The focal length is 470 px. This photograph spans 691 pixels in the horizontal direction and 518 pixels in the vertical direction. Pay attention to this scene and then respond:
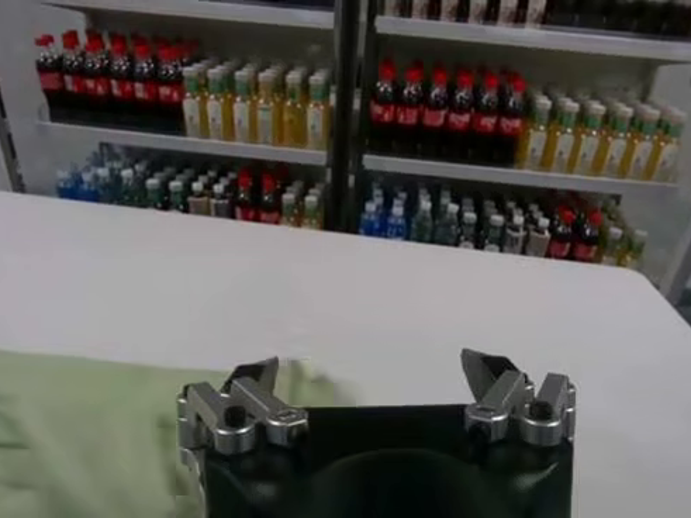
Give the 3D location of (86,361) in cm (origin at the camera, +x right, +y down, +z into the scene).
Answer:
(-22.5, 8.9, 41.0)

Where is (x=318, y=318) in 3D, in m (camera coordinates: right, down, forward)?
(-0.028, 0.063, 0.490)

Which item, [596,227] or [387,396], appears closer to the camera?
[387,396]

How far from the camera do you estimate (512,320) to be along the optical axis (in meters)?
0.511

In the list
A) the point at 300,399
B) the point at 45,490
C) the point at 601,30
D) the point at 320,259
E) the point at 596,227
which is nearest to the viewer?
the point at 45,490

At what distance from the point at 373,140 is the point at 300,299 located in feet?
3.027

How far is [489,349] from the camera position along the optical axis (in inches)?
18.18

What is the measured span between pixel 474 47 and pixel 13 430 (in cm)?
150.8

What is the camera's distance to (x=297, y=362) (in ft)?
1.400

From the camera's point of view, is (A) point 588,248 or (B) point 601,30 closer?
(B) point 601,30

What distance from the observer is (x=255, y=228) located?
2.207 ft

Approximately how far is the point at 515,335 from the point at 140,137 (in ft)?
4.194

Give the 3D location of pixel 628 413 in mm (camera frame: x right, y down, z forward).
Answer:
(247, 134, 394)

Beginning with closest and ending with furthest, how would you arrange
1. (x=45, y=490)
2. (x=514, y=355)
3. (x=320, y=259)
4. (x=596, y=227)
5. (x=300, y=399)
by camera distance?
(x=45, y=490)
(x=300, y=399)
(x=514, y=355)
(x=320, y=259)
(x=596, y=227)

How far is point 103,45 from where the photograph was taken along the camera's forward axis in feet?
4.561

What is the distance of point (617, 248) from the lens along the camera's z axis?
1.354m

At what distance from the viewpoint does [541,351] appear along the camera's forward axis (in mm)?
465

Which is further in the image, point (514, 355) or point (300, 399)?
point (514, 355)

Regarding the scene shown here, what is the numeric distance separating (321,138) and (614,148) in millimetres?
820

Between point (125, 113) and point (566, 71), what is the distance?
4.585 ft

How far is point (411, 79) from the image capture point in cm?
128.5

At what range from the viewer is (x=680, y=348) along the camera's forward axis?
1.584 feet

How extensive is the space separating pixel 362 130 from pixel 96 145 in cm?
107.2
